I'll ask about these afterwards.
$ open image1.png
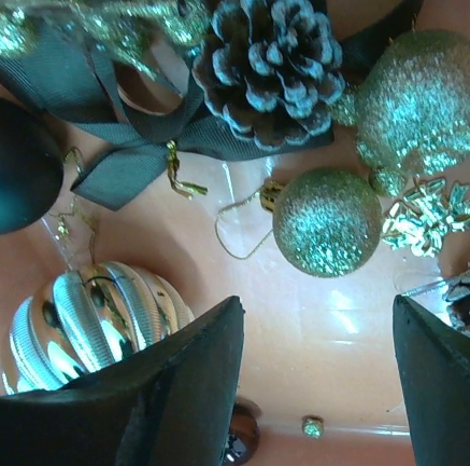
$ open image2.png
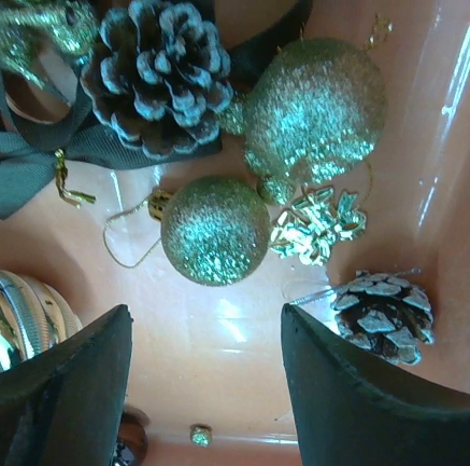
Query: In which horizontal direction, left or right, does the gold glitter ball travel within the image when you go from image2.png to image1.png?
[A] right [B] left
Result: [A] right
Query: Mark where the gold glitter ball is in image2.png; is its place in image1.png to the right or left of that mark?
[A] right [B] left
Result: [A] right
